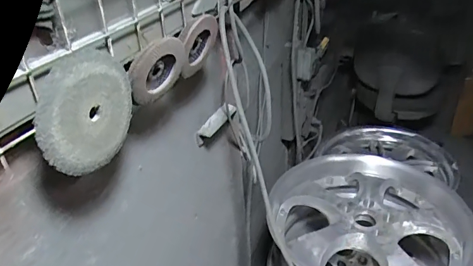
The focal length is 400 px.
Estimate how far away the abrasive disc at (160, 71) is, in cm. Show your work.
Edge pixels: (182, 43), (131, 95)
Actual span ≈ 9.5 cm
Span in the image = sqrt((182 - 131)^2 + (95 - 43)^2) = 73 px
Depth = focal length * actual span / span in the image = 400 * 9.5 / 73 = 52.1 cm
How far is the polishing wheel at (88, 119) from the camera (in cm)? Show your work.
Edge pixels: (83, 49), (83, 175)
Actual span ≈ 13.9 cm
Span in the image = 175 - 49 = 126 px
Depth = focal length * actual span / span in the image = 400 * 13.9 / 126 = 44.1 cm
